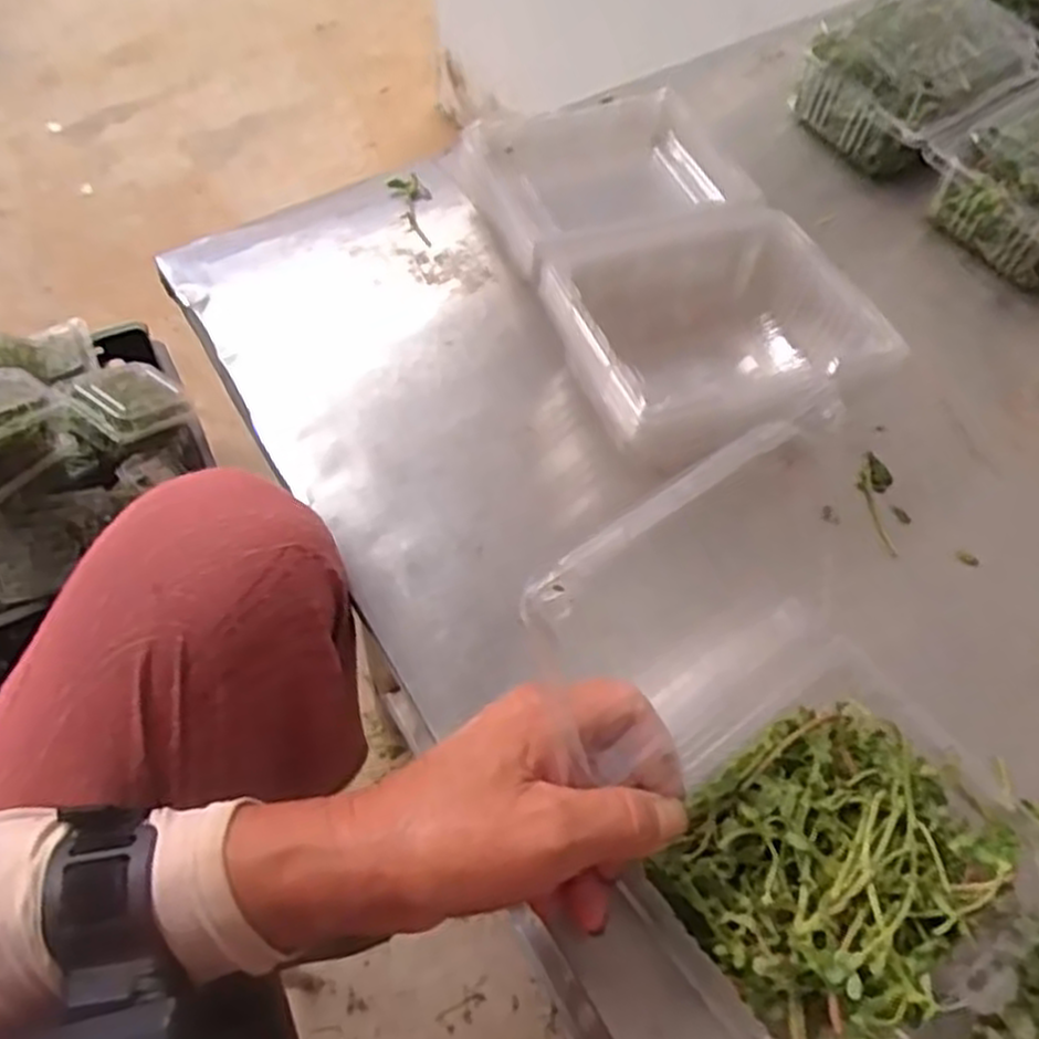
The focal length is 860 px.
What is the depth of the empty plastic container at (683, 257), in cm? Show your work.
Endpoints: (500, 120), (701, 457)
Physical size ≈ 20.0 cm
Apparent size = √((701 - 500)² + (457 - 120)²) = 392 px
Depth = focal length × physical size / apparent size = 860 × 20.0 / 392 = 43.9 cm
